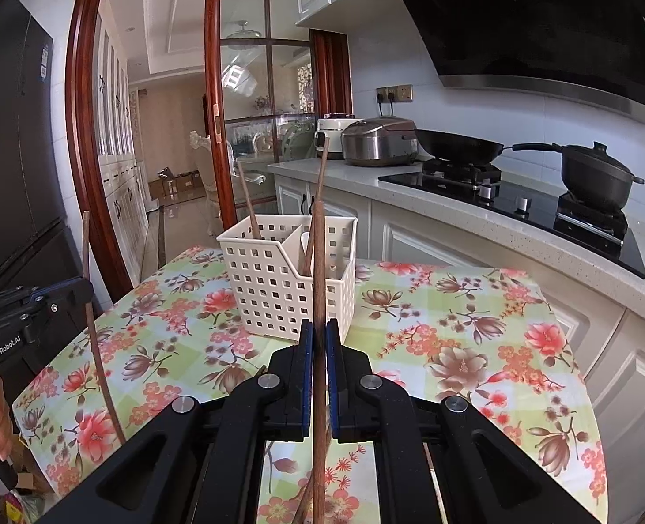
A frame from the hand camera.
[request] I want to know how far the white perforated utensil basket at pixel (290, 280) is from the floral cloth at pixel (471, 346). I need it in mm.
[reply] around 253 mm
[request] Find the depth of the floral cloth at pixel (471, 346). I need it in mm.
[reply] around 314 mm
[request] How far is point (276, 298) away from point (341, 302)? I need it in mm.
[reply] around 79 mm
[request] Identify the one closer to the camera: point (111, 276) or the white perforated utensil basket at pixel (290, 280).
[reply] the white perforated utensil basket at pixel (290, 280)
